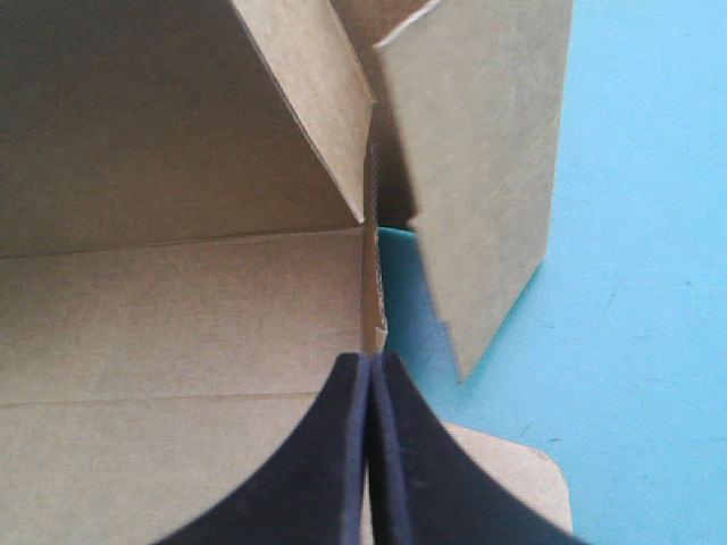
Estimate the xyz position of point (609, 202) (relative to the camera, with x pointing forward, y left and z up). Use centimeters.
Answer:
(31.9, -14.0, 2.5)

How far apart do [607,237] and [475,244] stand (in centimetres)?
12.0

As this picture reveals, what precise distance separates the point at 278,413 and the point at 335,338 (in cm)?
4.8

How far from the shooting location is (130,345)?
326 millimetres

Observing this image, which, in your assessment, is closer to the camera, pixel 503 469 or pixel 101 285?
pixel 503 469

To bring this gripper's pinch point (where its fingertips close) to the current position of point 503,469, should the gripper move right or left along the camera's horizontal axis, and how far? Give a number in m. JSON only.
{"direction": "right", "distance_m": 0.066}

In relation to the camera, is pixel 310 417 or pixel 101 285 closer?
pixel 310 417

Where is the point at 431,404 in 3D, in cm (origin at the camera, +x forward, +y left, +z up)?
(28.8, -3.5, -8.1)

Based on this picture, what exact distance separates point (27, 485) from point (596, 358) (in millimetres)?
307

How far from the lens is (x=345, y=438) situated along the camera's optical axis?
0.277ft

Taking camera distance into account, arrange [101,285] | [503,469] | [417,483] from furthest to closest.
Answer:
[101,285] → [503,469] → [417,483]

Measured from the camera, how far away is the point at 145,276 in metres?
0.343

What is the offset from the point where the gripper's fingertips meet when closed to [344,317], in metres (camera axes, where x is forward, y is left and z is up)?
(0.184, 0.011, -0.007)

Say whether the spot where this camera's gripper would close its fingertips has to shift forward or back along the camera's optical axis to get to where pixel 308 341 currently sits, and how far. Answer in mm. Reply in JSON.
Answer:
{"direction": "forward", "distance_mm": 183}

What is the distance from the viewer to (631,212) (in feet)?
1.030

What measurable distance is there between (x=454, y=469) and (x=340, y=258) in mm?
249

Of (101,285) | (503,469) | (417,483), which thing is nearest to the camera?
(417,483)

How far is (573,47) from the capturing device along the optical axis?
0.372 m

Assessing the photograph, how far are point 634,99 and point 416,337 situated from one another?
0.200m

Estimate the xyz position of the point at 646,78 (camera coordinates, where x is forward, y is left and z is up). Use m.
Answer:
(0.350, -0.176, 0.104)

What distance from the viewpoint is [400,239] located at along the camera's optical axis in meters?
0.333

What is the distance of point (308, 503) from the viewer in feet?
0.221

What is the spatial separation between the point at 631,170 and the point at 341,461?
0.991 feet

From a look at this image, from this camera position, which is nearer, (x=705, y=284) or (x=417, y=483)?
(x=417, y=483)

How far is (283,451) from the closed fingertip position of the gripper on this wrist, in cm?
4.3

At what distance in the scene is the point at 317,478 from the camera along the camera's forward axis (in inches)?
2.89

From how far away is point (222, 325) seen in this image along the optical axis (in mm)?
320
